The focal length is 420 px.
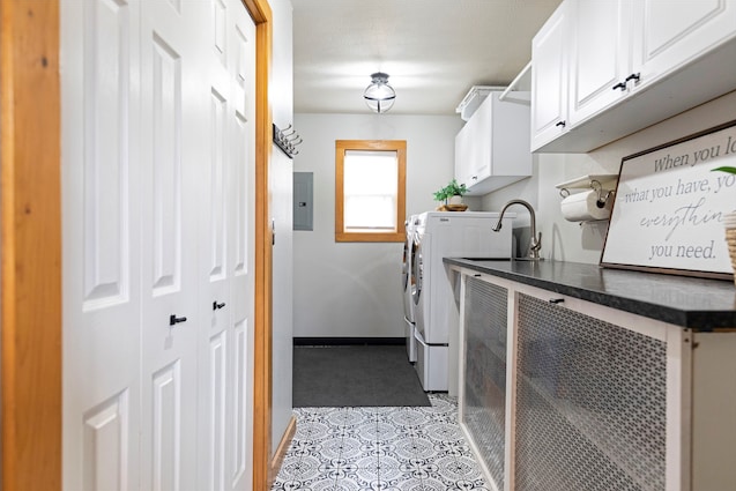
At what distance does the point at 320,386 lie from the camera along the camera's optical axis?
311 centimetres

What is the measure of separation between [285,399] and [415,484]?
764mm

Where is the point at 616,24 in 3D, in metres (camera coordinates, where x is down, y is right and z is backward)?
(-0.76, 0.86, -1.46)

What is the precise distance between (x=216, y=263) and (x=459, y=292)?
1.98 meters

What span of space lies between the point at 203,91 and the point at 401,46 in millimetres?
1991

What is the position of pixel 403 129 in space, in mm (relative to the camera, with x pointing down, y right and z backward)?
(-1183, 366, -4324)

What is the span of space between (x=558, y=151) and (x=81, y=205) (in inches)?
86.0

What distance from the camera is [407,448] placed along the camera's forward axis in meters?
2.20

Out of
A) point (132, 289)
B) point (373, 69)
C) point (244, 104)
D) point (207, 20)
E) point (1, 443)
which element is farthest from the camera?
point (373, 69)

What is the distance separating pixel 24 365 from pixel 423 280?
2.57 m

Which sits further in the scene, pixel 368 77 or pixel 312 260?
pixel 312 260

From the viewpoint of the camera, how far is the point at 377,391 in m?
3.02

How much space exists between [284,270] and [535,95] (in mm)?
1566

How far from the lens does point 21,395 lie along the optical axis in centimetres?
54

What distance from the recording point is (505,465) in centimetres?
160

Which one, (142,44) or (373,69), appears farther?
(373,69)

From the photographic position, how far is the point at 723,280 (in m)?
1.28

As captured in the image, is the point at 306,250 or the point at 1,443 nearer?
the point at 1,443

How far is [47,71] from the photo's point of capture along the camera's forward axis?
570 millimetres

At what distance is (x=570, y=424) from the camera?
1201mm

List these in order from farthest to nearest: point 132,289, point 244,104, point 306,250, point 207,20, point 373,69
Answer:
point 306,250, point 373,69, point 244,104, point 207,20, point 132,289

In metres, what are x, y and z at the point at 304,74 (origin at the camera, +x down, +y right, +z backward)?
(-1.34, -0.50, -3.30)

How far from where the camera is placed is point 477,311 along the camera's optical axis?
2.13 metres
